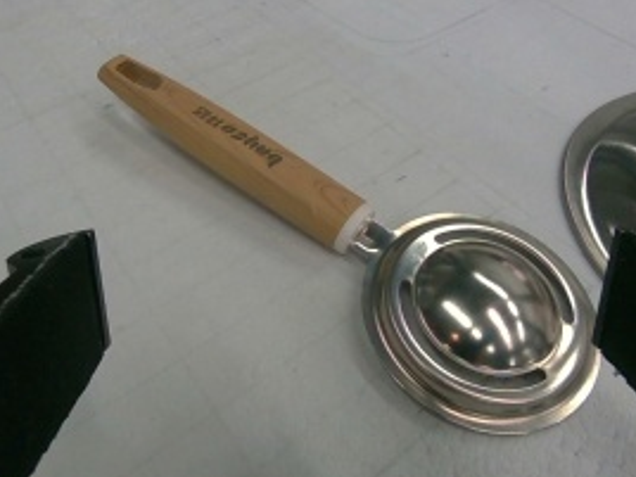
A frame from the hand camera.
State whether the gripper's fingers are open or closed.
The gripper's fingers are open, with a wide gap between them.
How far off is the spot at pixel <634, 53> from whoever took this picture? Answer in m.
It's about 0.245 m away.
How far does the camera sit from the spot at pixel <392, 3>? Answer in m.
Roughly 0.273 m.
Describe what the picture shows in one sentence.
A kitchen utensil with a wooden handle and a shiny, round, slotted metal head lies on a light grey surface, with part of another round metal object at the right edge and black gripper fingers on both sides.
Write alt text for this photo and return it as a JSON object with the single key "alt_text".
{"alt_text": "A wooden-handled metal kitchen tool with a round, slotted head on a pale surface, seen between black gripper fingers."}
